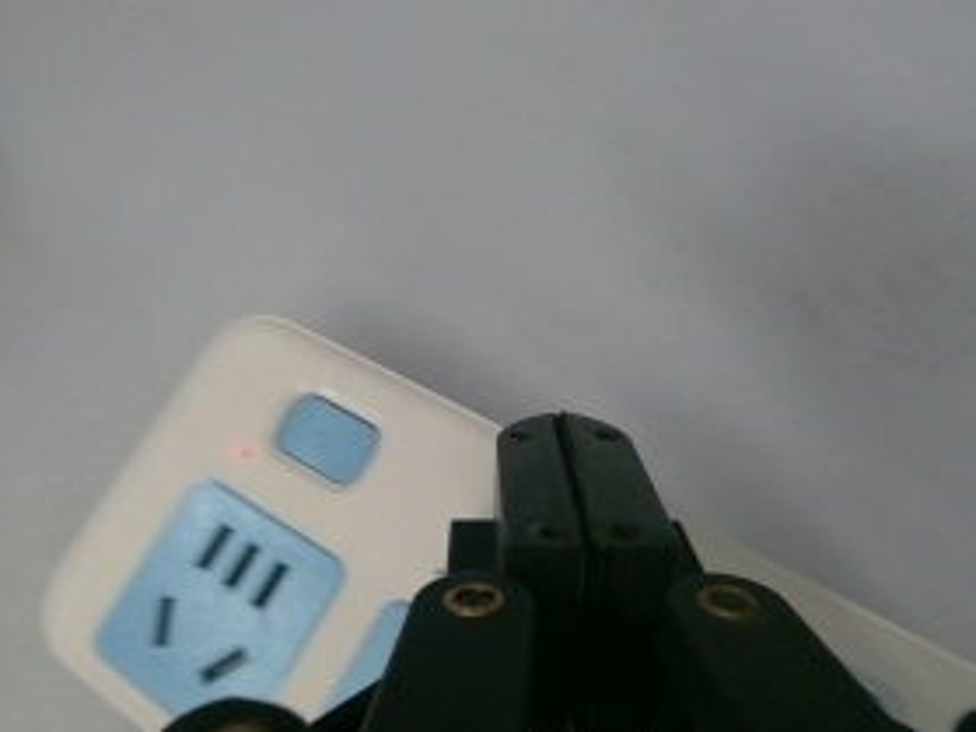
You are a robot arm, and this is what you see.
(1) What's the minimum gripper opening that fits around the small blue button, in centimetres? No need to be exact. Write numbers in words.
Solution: one centimetre
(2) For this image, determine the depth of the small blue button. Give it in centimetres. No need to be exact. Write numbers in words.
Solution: thirteen centimetres
